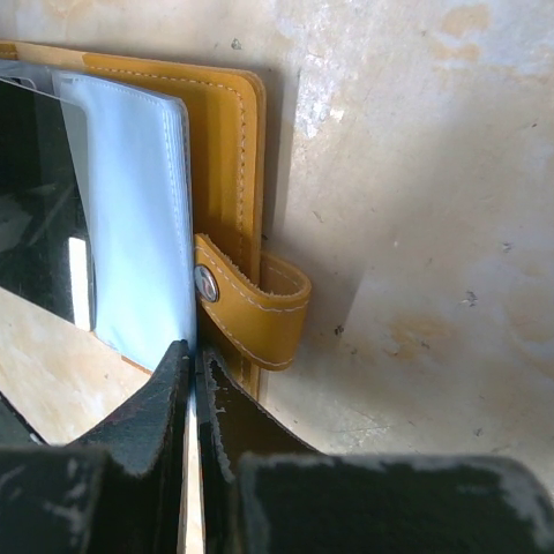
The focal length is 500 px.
**Would the gripper have to move left or right to meet the wallet at x=257, y=331? Tell me briefly.**
The answer is right.

